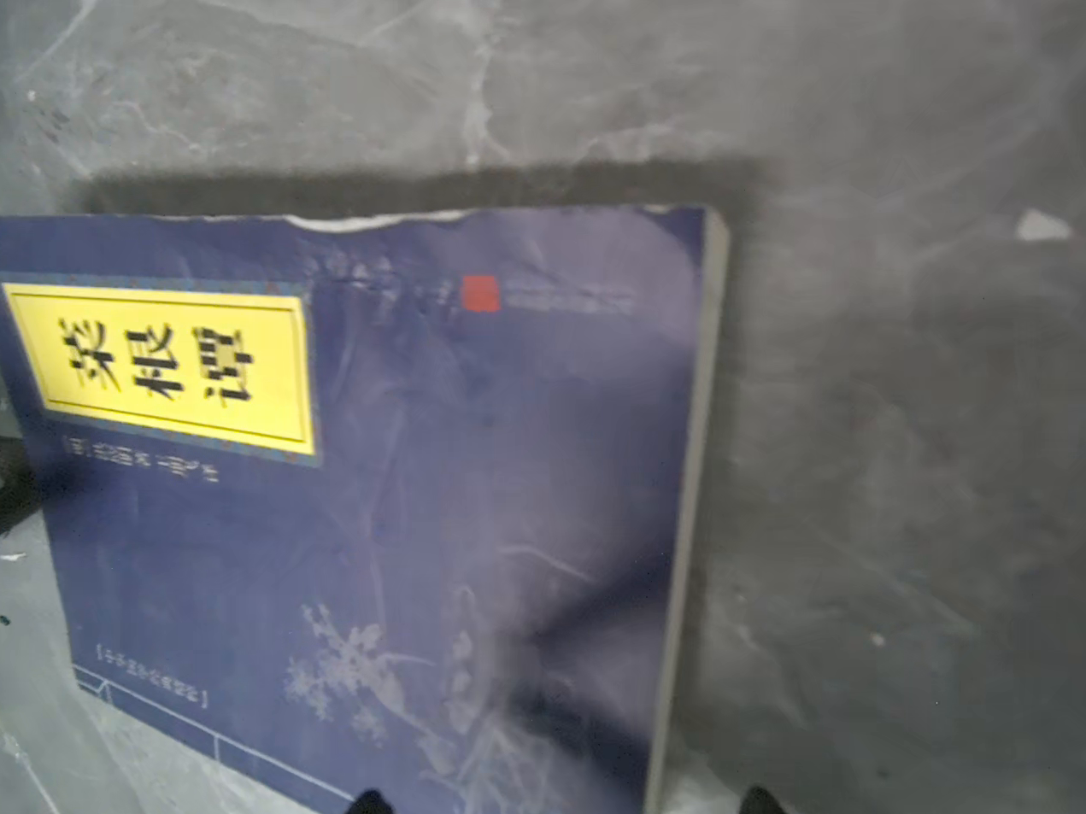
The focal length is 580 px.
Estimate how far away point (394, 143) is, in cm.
12.3
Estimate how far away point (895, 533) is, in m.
0.093
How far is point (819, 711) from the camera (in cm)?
10.1
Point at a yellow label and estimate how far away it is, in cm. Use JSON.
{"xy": [175, 371], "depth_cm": 13.6}
